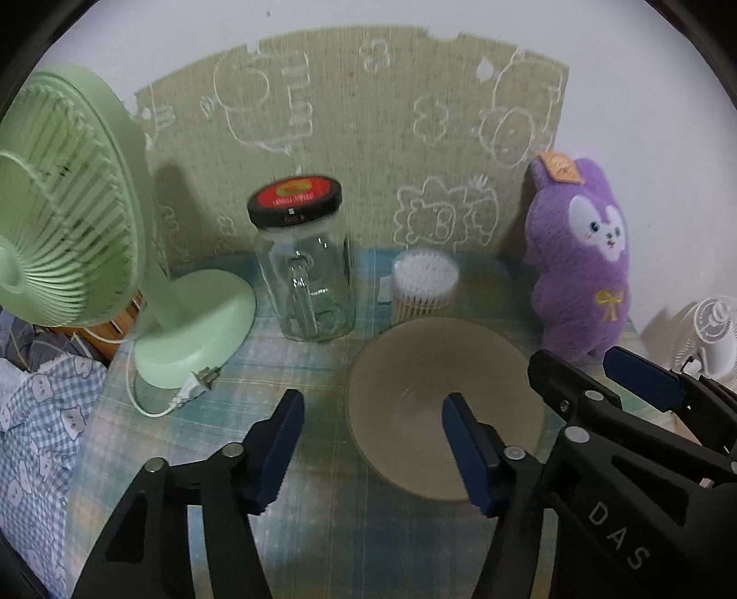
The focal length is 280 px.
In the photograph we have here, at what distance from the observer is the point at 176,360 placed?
0.232 meters

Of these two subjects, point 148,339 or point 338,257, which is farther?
point 148,339

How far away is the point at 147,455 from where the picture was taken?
0.180 m

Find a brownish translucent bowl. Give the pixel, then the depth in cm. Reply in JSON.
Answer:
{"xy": [414, 369], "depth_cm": 19.2}

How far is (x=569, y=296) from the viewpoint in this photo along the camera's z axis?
0.215 m

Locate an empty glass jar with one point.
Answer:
(306,277)

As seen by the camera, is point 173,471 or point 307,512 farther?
point 307,512

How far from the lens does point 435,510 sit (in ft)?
0.548

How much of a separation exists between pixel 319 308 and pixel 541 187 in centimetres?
24.4

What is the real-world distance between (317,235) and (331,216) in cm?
1.6

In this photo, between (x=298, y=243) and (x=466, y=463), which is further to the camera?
(x=298, y=243)

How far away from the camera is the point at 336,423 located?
0.215 metres

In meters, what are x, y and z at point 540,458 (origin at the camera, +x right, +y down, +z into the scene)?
(0.139, 0.113, 0.184)

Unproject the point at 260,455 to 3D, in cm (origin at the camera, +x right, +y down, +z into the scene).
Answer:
(-3.4, 4.0, 7.4)

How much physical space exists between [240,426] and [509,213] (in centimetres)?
36.1

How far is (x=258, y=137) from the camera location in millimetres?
237

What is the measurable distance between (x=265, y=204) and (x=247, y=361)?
5.96 inches

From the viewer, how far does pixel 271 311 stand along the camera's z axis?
297 millimetres

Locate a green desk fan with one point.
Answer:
(69, 240)

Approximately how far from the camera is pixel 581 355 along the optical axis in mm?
228
